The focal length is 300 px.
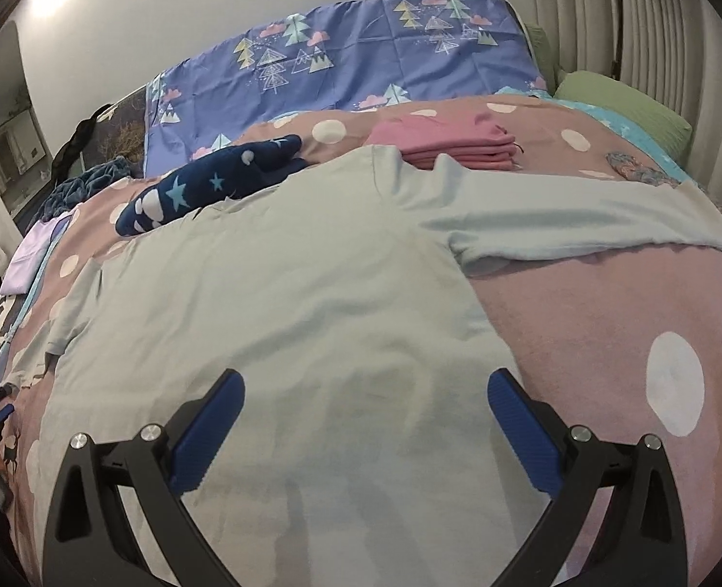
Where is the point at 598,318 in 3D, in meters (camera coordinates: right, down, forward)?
(0.149, 0.017, 0.143)

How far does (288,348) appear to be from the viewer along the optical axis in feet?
0.60

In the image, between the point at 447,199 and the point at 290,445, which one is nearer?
the point at 290,445

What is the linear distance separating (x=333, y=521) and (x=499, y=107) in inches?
29.52

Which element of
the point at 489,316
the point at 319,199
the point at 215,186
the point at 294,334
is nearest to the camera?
the point at 489,316

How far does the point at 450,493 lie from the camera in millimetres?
109

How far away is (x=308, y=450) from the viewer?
137 millimetres

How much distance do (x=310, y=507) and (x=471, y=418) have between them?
90 mm

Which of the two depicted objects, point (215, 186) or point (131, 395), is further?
point (215, 186)

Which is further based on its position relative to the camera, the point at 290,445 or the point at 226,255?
the point at 226,255

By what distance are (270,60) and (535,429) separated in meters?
1.13

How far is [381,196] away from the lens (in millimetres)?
264

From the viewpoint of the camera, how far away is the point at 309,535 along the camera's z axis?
107 mm

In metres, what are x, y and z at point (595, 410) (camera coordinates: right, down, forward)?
(0.125, 0.064, 0.113)

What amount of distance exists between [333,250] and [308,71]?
883 millimetres

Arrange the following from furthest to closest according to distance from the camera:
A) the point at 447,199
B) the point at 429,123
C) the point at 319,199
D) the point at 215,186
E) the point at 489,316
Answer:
the point at 429,123 → the point at 215,186 → the point at 319,199 → the point at 447,199 → the point at 489,316

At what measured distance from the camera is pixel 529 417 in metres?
0.08

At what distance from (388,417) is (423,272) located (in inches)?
3.71

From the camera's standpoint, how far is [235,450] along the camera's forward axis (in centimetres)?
14.2

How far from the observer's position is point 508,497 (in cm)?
9.7

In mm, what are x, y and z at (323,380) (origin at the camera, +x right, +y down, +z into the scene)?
(-21, 49, 162)

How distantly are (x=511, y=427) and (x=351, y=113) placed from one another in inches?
26.35

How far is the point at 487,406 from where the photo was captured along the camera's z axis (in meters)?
0.12
